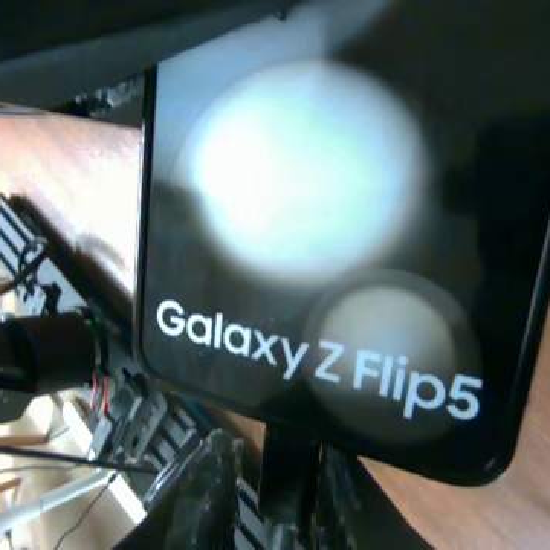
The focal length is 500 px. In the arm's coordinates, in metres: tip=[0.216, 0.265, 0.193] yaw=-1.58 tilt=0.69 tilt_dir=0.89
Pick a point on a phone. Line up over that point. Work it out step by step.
Phone: pixel (367, 127)
Where the gripper would land: (278, 455)
Gap right in the picture ≈ 0.022 m
Gap up in the picture ≈ 0.056 m
Picture right, in the arm's axes = (cos(yaw), sin(yaw)) = (cos(-1.58), sin(-1.58)) = (-0.009, -1.000)
Picture up, in the arm's axes = (-sin(yaw), cos(yaw)) = (1.000, -0.009)
Move = gap right · picture right + gap up · picture up = 0.022 · (-0.009, -1.000) + 0.056 · (1.000, -0.009) = (0.056, -0.023) m
Goal = tip + move = (0.216, 0.265) + (0.056, -0.023) = (0.272, 0.242) m
Distance to move = √(0.056² + (-0.023)²) = 0.061 m
Lined up already (within 0.02 m)? 0.061 ≥ 0.02, so no
